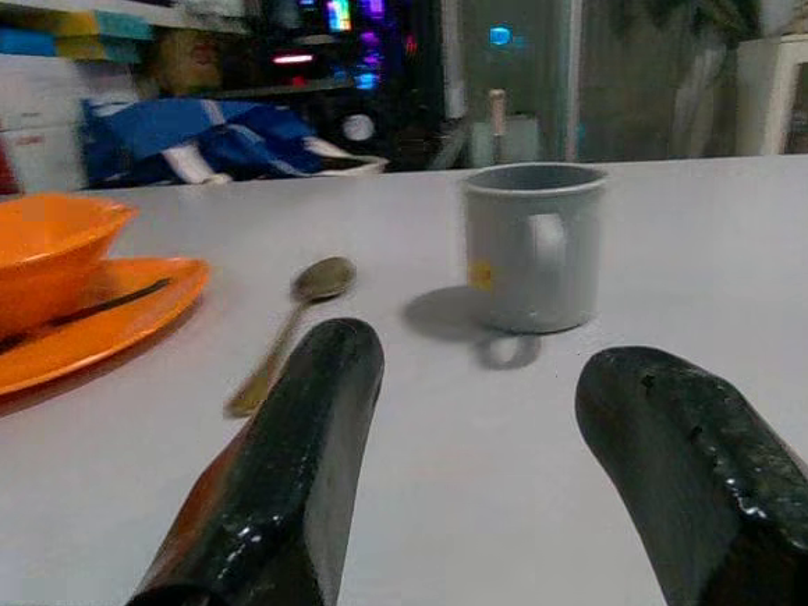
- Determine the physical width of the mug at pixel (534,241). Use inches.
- about 2.8 inches
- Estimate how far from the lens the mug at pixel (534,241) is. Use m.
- about 0.281 meters
